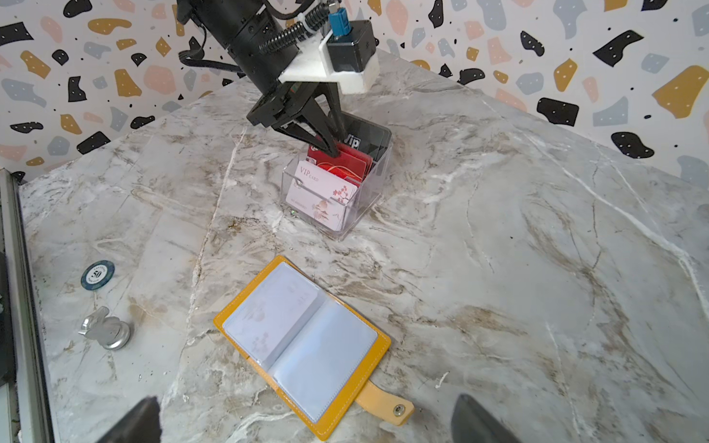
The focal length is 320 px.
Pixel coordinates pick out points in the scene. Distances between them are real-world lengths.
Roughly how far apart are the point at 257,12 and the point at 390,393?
35.0cm

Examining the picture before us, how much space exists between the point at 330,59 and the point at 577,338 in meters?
0.33

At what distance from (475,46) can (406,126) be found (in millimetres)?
183

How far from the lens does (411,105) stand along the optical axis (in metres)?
0.57

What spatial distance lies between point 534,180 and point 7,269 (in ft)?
2.29

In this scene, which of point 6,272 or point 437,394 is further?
point 6,272

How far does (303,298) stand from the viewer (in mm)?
336

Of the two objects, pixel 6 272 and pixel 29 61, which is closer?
pixel 6 272

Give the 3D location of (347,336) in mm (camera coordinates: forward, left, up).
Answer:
(316, 10, -105)

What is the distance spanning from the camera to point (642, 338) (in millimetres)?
334

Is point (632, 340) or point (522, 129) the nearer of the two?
point (632, 340)

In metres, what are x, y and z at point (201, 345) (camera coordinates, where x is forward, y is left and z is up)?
(0.315, 0.160, -0.120)

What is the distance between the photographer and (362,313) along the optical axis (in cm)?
34.2

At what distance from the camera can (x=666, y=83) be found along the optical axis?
1.468ft

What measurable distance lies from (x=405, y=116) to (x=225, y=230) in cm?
33.5

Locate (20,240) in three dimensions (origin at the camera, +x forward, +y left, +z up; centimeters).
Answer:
(39.4, 47.5, -2.4)

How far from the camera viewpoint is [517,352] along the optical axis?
0.32 metres

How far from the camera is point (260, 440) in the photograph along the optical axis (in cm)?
26.7

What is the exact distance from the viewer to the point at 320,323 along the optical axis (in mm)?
323

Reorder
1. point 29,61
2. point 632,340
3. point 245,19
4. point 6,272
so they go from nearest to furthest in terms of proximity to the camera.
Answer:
point 245,19, point 632,340, point 6,272, point 29,61

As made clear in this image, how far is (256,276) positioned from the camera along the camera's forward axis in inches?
14.09

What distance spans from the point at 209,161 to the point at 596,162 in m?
0.54

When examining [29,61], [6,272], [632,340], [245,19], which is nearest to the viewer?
[245,19]
